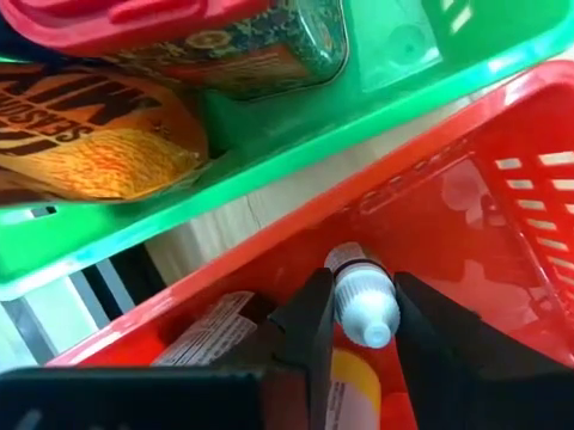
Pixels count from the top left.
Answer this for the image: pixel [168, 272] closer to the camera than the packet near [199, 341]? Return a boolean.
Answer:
False
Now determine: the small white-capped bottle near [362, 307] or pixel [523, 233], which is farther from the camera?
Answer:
Pixel [523, 233].
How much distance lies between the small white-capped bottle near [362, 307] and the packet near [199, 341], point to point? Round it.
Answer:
About 5 cm.
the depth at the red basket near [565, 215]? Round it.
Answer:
About 9 cm.
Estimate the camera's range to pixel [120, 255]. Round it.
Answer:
About 15 cm.
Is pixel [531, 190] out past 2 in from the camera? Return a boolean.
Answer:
True
